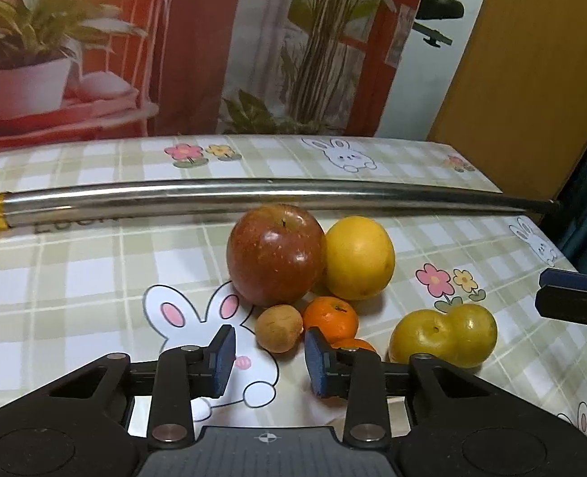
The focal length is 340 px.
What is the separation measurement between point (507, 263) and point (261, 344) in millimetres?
303

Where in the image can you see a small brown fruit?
(278, 327)

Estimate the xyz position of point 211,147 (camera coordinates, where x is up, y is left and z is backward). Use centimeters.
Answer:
(9.8, 8.7, -34.6)

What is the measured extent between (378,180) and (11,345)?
0.381m

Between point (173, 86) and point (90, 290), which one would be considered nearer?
point (90, 290)

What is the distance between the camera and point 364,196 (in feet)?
0.983

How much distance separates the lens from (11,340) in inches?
5.36

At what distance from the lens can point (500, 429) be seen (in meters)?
0.053

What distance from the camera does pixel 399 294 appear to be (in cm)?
25.0

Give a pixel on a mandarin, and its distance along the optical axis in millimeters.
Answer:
(331, 319), 182 millimeters

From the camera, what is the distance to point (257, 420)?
0.153 metres

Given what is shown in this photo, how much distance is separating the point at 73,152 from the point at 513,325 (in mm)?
468

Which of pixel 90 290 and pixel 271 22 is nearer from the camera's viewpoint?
pixel 90 290

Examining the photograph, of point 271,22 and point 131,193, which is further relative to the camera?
point 271,22

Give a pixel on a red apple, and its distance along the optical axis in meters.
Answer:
(275,254), 0.180 meters

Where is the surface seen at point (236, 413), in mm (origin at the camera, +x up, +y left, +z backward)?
(-89, 28, -154)

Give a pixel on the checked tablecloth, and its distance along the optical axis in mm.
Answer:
(50,274), 177 mm

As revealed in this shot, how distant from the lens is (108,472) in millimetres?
42

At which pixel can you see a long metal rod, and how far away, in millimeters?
(230, 193), 254 millimeters

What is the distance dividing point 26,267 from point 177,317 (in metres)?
0.117

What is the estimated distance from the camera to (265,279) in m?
0.182

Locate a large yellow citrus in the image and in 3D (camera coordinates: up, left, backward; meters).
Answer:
(358, 258), at (-0.012, -0.039, -0.201)

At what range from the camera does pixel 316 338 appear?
0.404ft
